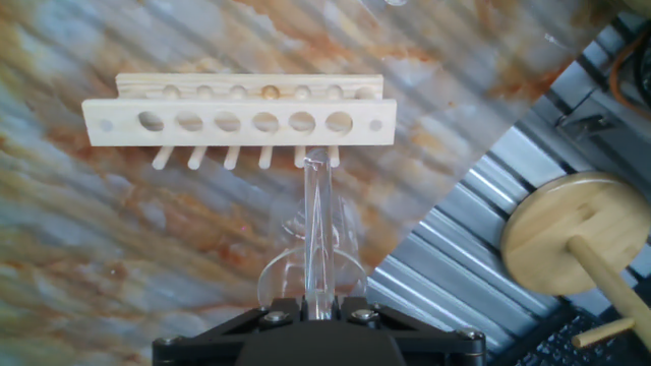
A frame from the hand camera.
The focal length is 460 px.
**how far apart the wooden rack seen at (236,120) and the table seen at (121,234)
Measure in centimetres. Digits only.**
23.3

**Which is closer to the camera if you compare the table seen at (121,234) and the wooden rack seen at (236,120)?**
wooden rack

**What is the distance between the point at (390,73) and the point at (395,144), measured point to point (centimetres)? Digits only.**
7.3

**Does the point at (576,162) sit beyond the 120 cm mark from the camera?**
nope

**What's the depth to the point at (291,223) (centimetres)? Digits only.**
50.2

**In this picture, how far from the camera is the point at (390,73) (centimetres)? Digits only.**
42.5

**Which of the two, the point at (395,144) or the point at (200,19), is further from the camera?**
point at (395,144)

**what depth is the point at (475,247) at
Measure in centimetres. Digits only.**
53.2

